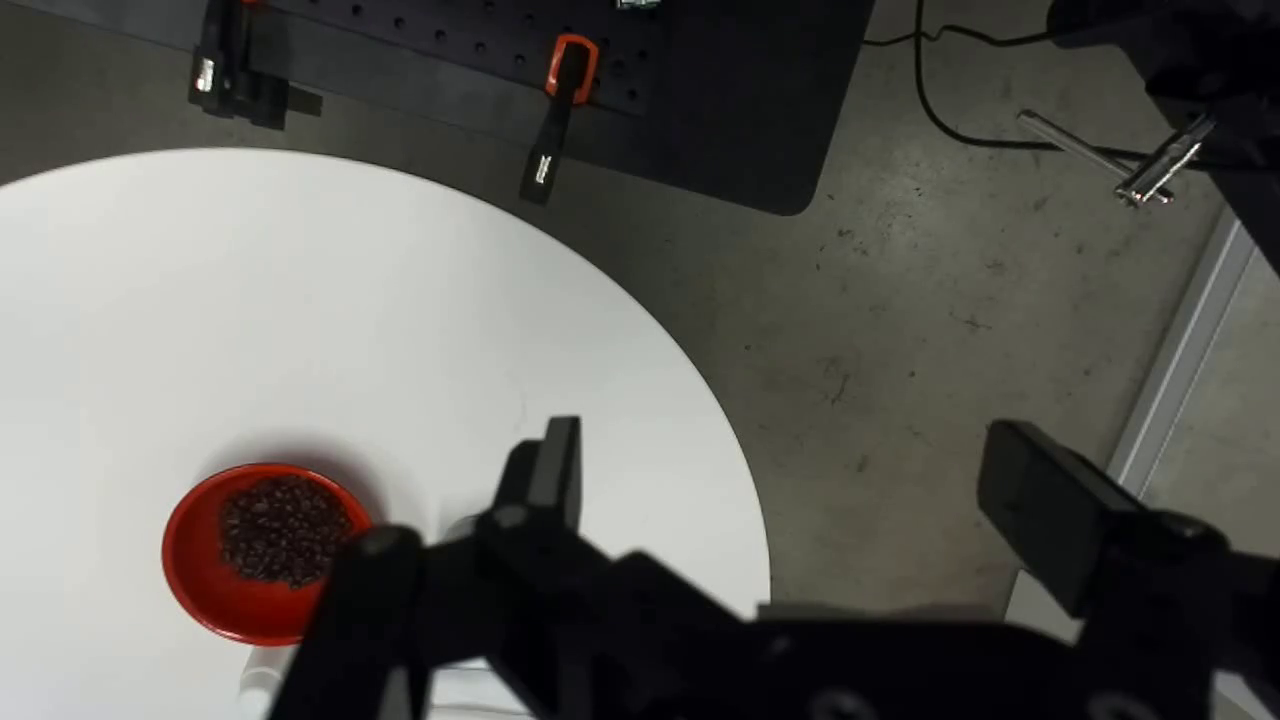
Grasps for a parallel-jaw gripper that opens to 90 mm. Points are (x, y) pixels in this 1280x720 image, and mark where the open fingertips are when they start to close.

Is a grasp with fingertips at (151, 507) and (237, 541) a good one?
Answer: Yes

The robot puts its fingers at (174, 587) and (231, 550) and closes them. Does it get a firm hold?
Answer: Yes

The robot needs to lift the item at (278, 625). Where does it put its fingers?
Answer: [[176, 488], [229, 516]]

